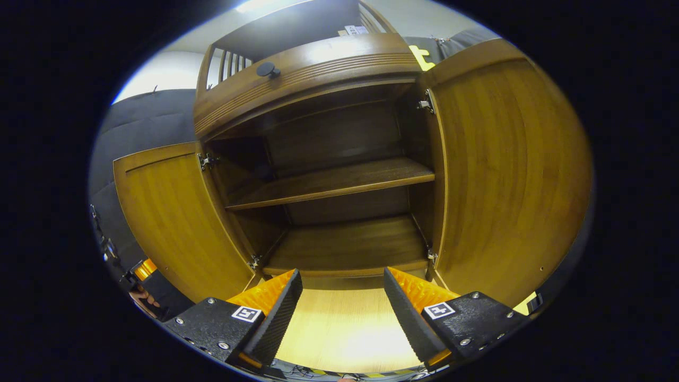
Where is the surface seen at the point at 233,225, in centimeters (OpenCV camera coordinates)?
(-29.5, 9.4, 39.2)

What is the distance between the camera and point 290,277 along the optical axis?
0.413 feet

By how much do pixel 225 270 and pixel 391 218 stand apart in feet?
1.976

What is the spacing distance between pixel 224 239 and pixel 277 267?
19.7 cm

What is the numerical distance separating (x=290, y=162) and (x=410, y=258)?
0.536m

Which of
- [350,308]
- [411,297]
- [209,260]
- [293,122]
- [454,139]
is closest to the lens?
[411,297]

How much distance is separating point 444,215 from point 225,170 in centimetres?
54.2

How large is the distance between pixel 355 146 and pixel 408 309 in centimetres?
57.6

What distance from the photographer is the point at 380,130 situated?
55.5cm

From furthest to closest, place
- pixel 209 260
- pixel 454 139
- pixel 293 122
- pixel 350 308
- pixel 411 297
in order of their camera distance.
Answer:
pixel 293 122
pixel 350 308
pixel 209 260
pixel 454 139
pixel 411 297

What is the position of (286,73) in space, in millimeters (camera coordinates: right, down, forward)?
(-101, -259, 227)

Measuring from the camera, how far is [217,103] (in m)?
0.250

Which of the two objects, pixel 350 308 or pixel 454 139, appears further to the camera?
pixel 350 308

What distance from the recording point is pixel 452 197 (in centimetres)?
23.9

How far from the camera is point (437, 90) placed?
0.580 feet

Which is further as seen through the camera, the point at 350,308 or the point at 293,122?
the point at 293,122

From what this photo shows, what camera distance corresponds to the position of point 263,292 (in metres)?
0.095

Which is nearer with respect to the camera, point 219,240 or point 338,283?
point 219,240

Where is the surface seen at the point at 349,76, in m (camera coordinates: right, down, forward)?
(0.015, -0.232, 0.223)

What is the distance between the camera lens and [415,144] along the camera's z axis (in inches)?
14.96

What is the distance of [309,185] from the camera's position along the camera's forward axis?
40.8 centimetres

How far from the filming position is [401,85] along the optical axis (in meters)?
0.242

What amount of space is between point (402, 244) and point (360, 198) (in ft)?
0.876
